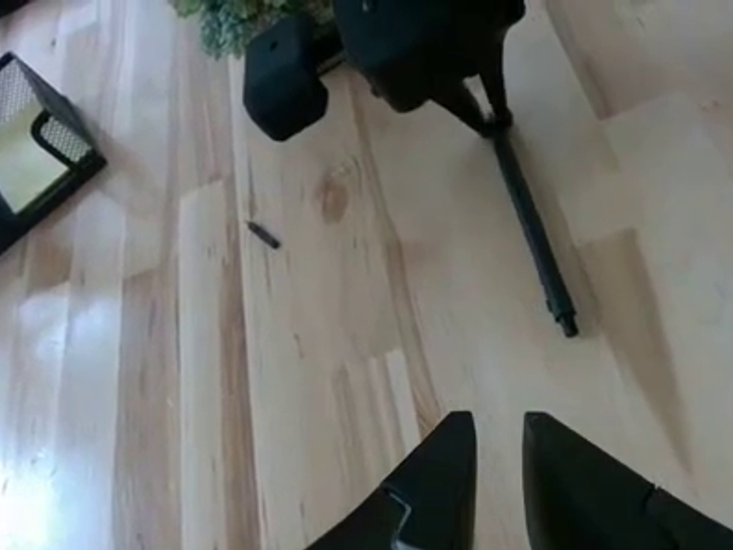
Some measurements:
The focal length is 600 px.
> aim check on the dark stick @ (534, 234), tolerance 49 mm
Answer in JSON.
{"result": true}
> How much more forward travel do the fingers need to be level with the dark stick @ (534, 234) in millimetres? Answer in JSON.
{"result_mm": 200}
